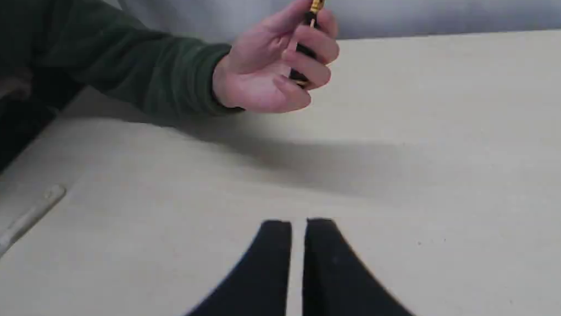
**Question:** From where this photo was taken, how far away is the worktop @ x=484, y=154? No need to be exact. Answer in a sentence.
**Answer:** The camera is 20 in from the worktop @ x=484, y=154.

**Question:** How far does the camera sit from the screwdriver @ x=314, y=7? No need to be exact. Answer in a sentence.
**Answer:** It's 16 in away.

**Question:** Pick the farther one: point x=442, y=195 or point x=50, y=302. Tell me briefly.
**Answer:** Farther: point x=50, y=302

**Question:** How far is point x=298, y=161 from me, looking through this camera? No need to be exact. Tell me briefly.
**Answer:** Close to 23 in.

**Question:** distance camera point x=324, y=271
No need to be exact. Tell me briefly.
**Answer:** About 4 in.

**Question:** Is point x=243, y=233 less than 8.6 in from the camera?
**Answer:** No

**Question:** From the worktop @ x=484, y=154, how far is the screwdriver @ x=314, y=7? No need to be exact. Tell me briefly.
**Answer:** Close to 9 in.

**Question:** So how far away from us is point x=211, y=25 in this picture? No need to be exact. Tell me briefly.
**Answer:** 34 in from the camera.

